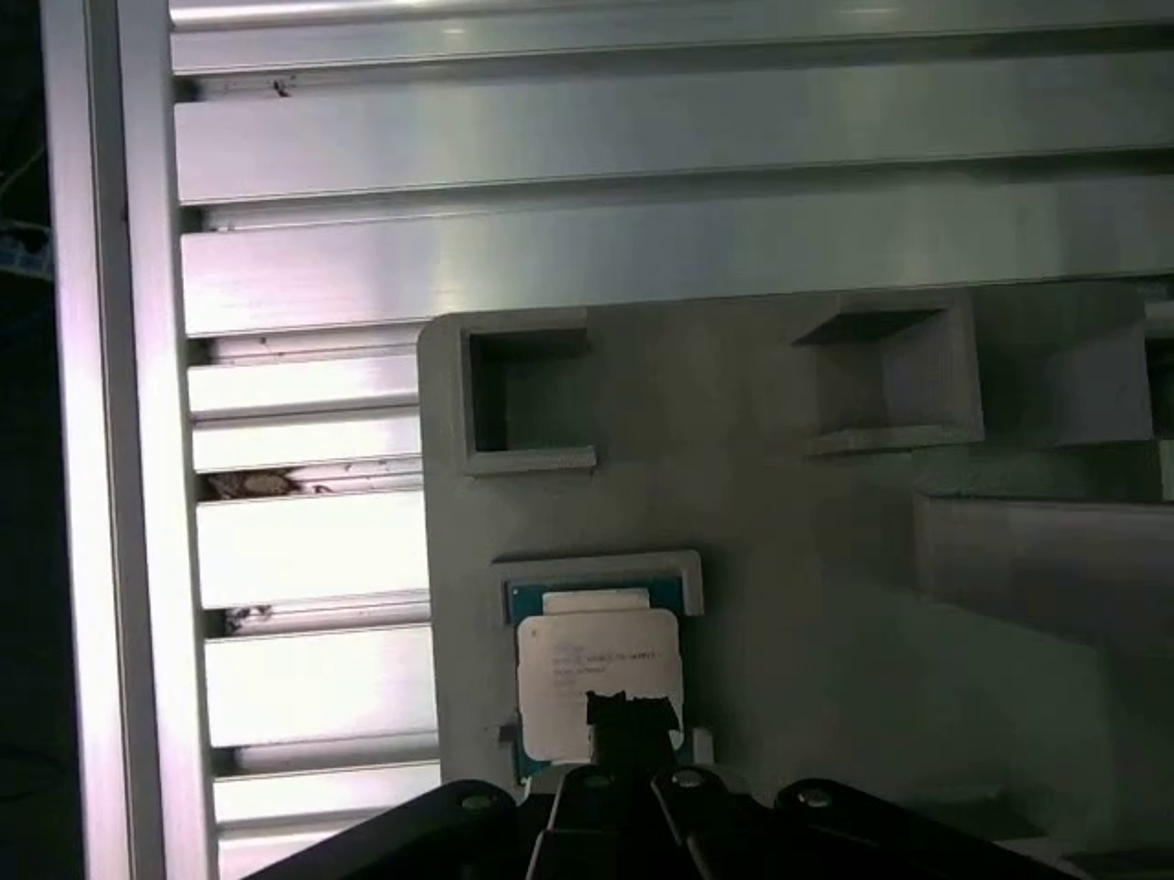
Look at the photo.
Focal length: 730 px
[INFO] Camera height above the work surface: 8.4 in.
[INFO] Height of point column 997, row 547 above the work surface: 1.6 in.
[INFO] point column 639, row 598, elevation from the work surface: 0.8 in.
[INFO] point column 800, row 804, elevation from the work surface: 4.3 in.
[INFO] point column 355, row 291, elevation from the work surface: 0.0 in.
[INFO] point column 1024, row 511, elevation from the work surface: 2.1 in.
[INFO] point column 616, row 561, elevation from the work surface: 0.7 in.
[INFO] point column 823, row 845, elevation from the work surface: 4.5 in.
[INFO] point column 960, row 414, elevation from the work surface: 1.7 in.
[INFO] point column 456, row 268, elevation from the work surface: 0.0 in.
